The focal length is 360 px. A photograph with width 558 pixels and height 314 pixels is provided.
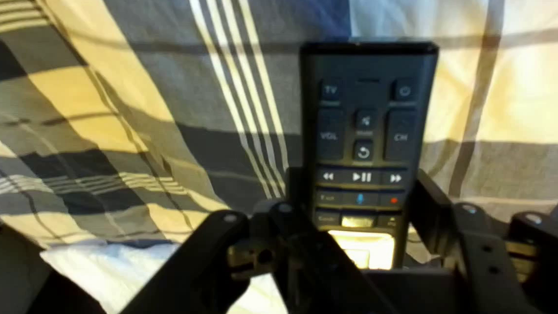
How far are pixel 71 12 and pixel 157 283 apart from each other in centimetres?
24.0

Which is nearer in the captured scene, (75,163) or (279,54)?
(279,54)

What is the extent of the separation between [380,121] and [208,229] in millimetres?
73

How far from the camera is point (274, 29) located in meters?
0.222

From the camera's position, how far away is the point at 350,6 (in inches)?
7.88

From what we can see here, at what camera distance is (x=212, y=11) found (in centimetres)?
22.5

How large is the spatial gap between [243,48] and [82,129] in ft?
0.730

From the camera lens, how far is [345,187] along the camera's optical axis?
145 millimetres

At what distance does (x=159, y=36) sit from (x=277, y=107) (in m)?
0.096

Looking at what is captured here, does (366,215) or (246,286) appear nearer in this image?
(246,286)

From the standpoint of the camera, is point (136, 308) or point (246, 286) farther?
point (246, 286)

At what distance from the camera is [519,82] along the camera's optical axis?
211 millimetres

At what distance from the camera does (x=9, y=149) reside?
0.398m

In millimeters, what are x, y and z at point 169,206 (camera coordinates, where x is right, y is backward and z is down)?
(-138, -458, 63)

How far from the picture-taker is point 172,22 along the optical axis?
0.237 m

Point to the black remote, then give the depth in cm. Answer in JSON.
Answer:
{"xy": [364, 136], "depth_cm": 13.6}

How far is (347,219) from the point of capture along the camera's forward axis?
15.1 centimetres

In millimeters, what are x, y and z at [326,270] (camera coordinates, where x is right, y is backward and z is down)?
(11, -87, 27)
